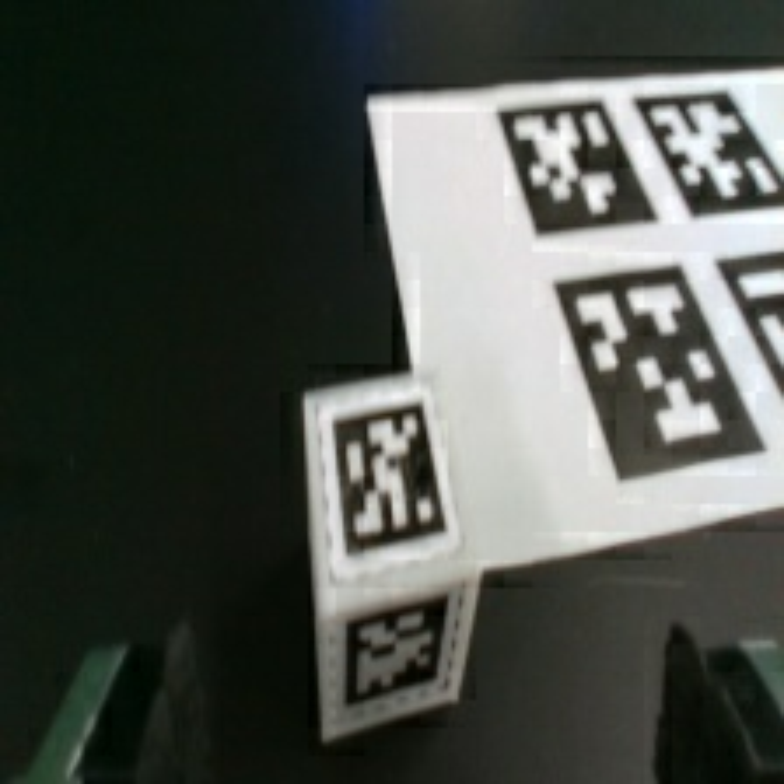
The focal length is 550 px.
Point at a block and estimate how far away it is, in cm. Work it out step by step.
Location: (397, 568)
Edges: (311, 561), (472, 551)
Apparent size = √((472 - 311)² + (561 - 551)²) = 161 px
Physical size ≈ 3.0 cm
Distance = focal length · physical size / apparent size = 550 · 3.0 / 161 = 10.2 cm
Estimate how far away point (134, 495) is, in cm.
14.0
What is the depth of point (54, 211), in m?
0.183
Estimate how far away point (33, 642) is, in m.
0.122
